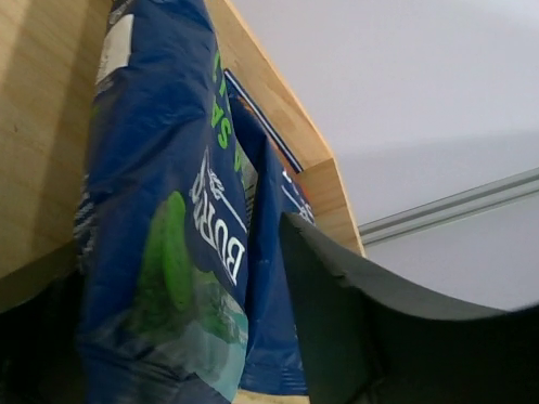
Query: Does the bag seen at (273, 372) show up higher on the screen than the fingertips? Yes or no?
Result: No
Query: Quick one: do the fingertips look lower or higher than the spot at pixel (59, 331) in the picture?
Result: Higher
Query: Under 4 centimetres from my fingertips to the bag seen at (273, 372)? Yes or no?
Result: No
